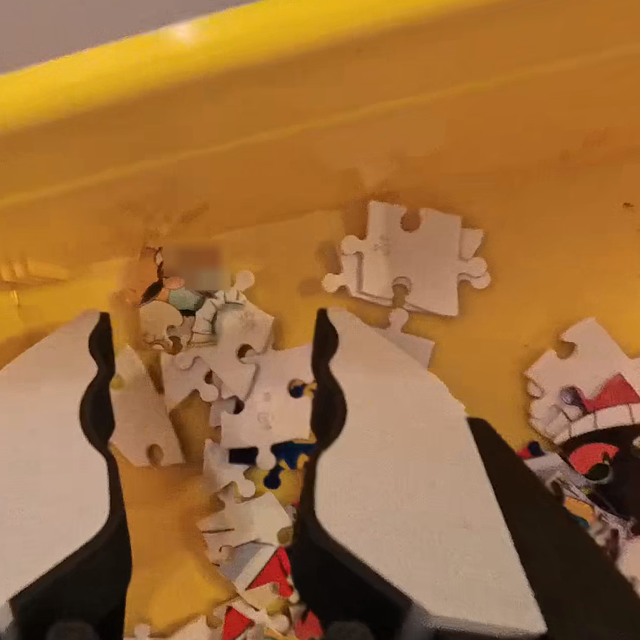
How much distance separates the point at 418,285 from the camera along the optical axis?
15.8cm

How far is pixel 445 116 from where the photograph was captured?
0.098m

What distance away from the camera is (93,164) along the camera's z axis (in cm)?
7.5

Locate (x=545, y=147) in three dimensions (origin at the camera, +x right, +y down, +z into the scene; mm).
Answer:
(51, -40, 141)

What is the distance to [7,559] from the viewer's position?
58mm

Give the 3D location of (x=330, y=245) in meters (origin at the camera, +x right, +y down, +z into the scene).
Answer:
(0.001, -0.021, 0.158)

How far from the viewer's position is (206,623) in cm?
16.4

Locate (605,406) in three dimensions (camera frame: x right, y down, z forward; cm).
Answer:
(7.7, 2.5, 16.5)

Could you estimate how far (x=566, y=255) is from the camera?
6.54 inches

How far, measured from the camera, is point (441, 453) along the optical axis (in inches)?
3.45

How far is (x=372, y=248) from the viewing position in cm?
15.5

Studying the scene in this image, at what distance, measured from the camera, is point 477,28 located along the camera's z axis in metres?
0.068
